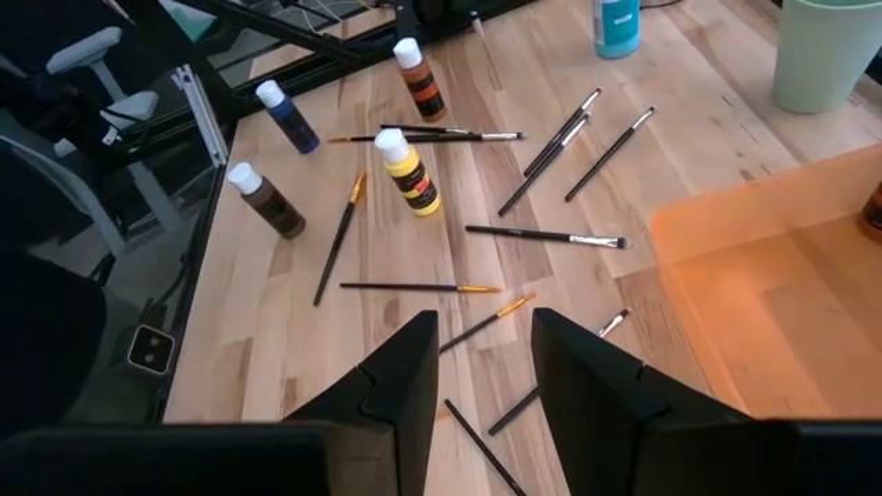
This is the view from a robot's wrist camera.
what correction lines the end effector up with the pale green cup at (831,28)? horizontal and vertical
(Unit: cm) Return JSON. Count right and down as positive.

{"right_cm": 27.0, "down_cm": -9.2}

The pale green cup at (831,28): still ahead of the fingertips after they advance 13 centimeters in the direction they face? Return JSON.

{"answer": true}

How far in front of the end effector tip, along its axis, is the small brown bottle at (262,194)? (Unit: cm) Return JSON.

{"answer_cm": 36.0}

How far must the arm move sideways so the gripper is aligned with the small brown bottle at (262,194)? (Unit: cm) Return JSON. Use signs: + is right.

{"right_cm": -20.7}

